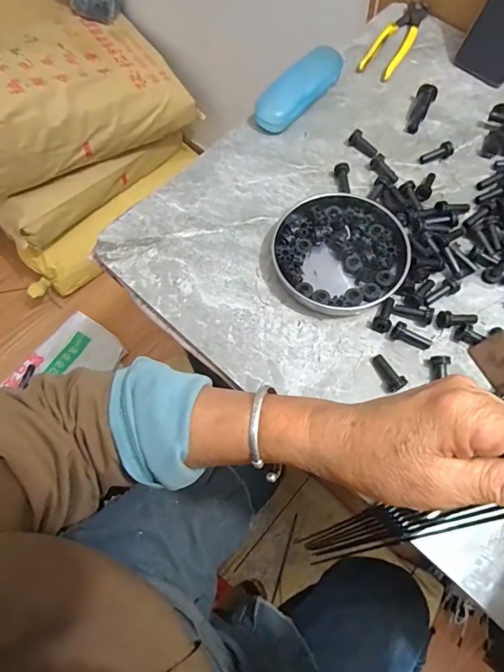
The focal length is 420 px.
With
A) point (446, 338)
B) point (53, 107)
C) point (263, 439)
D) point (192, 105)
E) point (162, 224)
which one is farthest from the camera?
point (192, 105)

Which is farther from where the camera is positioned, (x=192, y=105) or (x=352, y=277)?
(x=192, y=105)

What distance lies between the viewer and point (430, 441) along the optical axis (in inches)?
7.70

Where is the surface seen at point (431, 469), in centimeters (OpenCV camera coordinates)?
(8.5, 6.3, 19.7)

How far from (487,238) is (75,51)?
3.620ft

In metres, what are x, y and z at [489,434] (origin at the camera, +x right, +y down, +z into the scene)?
(0.107, 0.044, 0.187)

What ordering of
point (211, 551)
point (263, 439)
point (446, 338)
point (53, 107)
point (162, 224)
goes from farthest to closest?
point (53, 107) > point (211, 551) > point (162, 224) > point (446, 338) > point (263, 439)

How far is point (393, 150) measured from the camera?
0.521 metres

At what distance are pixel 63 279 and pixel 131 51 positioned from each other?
65.8 centimetres

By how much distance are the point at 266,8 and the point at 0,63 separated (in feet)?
3.062

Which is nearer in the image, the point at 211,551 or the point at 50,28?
the point at 211,551

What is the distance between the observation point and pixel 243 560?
1051mm

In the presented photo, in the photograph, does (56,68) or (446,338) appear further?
(56,68)

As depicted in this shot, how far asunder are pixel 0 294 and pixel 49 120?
67.4 cm

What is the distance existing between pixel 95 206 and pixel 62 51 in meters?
0.367

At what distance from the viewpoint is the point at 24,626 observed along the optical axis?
7.69 inches

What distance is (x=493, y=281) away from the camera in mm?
443

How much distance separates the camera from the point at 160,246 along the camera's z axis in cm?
46.9

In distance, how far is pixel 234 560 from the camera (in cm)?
105.0

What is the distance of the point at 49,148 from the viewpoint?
0.989 metres

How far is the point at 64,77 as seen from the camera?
3.171ft

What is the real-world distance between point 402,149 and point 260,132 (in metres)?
0.181

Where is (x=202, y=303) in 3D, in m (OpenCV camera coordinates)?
(-0.052, -0.035, 0.439)
